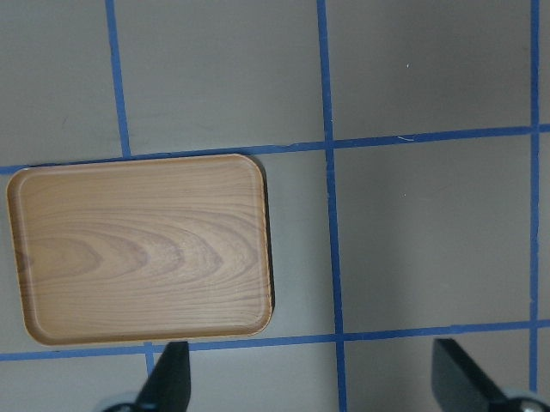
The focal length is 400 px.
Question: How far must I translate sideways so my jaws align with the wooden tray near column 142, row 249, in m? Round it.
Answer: For the wooden tray near column 142, row 249: 0.18m to the left.

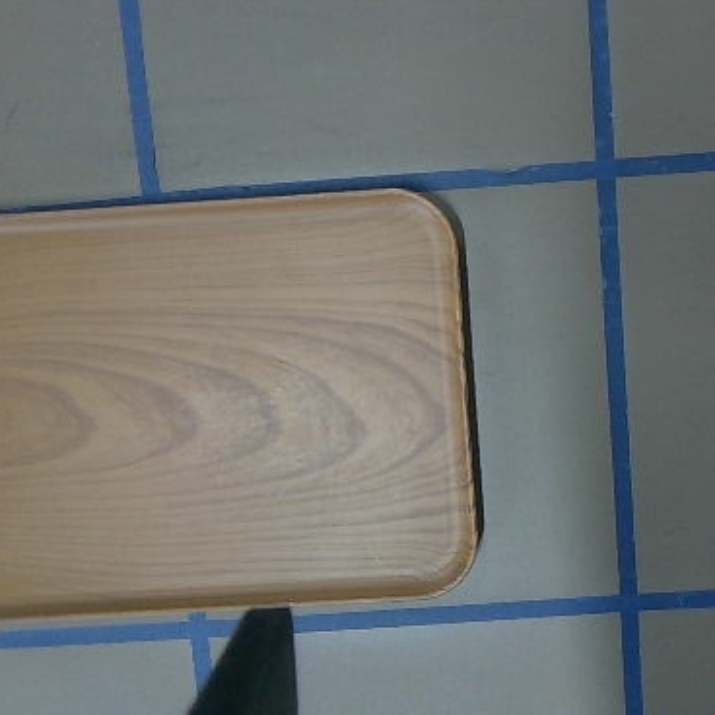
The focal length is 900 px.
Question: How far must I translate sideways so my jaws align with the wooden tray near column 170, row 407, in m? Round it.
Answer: For the wooden tray near column 170, row 407: 0.19m to the left.

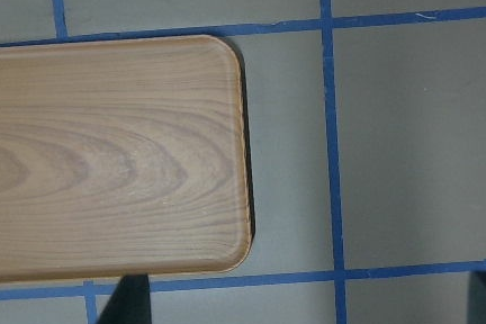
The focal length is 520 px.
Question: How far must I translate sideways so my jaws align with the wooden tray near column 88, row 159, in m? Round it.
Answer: For the wooden tray near column 88, row 159: 0.18m to the left.

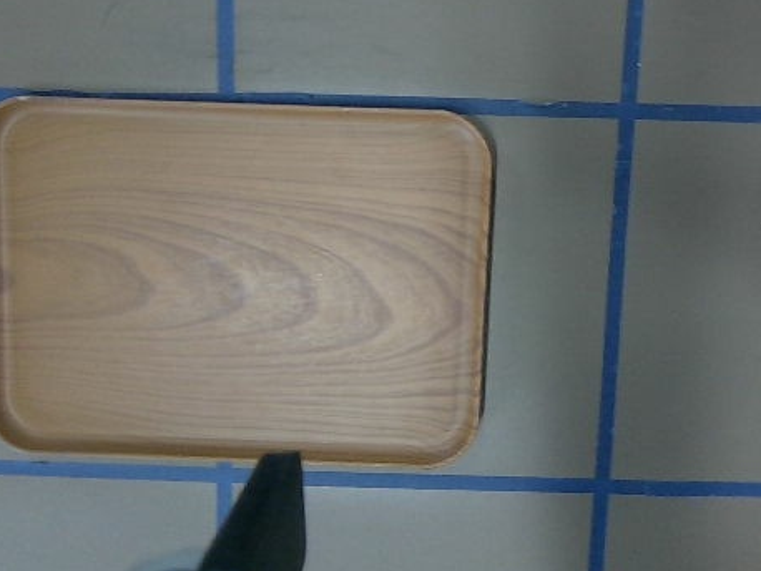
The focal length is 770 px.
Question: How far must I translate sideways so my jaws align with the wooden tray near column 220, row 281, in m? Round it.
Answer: For the wooden tray near column 220, row 281: 0.17m to the left.

